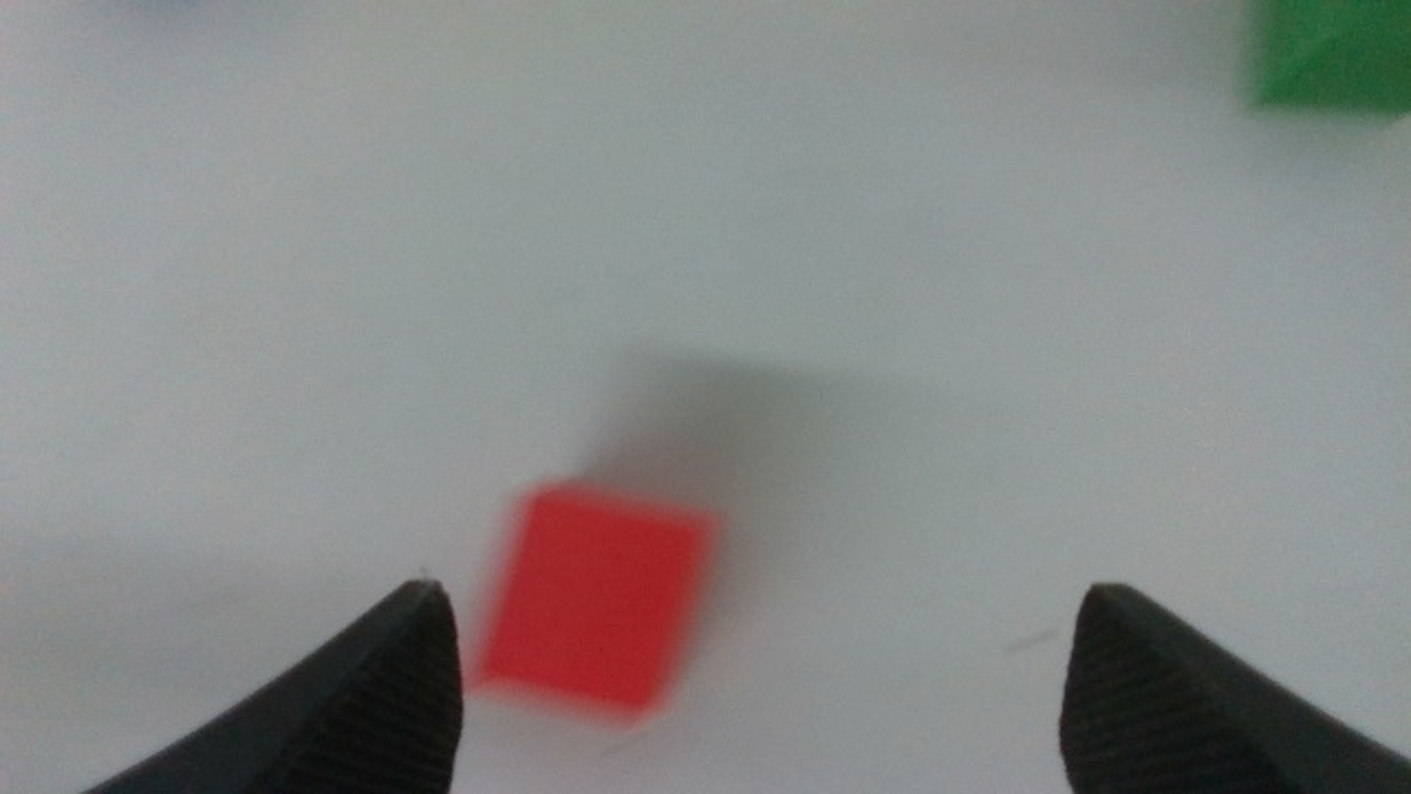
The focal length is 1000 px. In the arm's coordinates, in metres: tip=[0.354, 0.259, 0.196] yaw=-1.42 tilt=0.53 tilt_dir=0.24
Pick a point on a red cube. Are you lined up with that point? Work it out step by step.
Red cube: pixel (589, 620)
Where the gripper would land: (758, 604)
Error right in the image ≈ -0.040 m
Error up in the image ≈ -0.002 m
Image right, in the arm's axes = (cos(yaw), sin(yaw)) = (cos(-1.42), sin(-1.42)) = (0.150, -0.989)
Image up, in the arm's axes = (-sin(yaw), cos(yaw)) = (0.989, 0.150)
Move = error right · image right + error up · image up = -0.040 · (0.150, -0.989) + (-0.002) · (0.989, 0.150) = (-0.008, 0.039) m
New position = tip + move = (0.354, 0.259) + (-0.008, 0.039) = (0.346, 0.298) m
Length of the move = √((-0.008)² + 0.039²) = 0.040 m
Lined up (within 0.02 m)? 0.040 ≥ 0.02, so no
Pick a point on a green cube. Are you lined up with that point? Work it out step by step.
Green cube: pixel (1334, 54)
Where the gripper would land: (758, 604)
Error right in the image ≈ 0.167 m
Error up in the image ≈ 0.160 m
Image right, in the arm's axes = (cos(yaw), sin(yaw)) = (cos(-1.42), sin(-1.42)) = (0.150, -0.989)
Image up, in the arm's axes = (-sin(yaw), cos(yaw)) = (0.989, 0.150)
Move = error right · image right + error up · image up = 0.167 · (0.150, -0.989) + 0.160 · (0.989, 0.150) = (0.183, -0.141) m
New position = tip + move = (0.354, 0.259) + (0.183, -0.141) = (0.537, 0.118) m
Length of the move = √(0.183² + (-0.141)²) = 0.231 m
Lined up (within 0.02 m)? 0.231 ≥ 0.02, so no
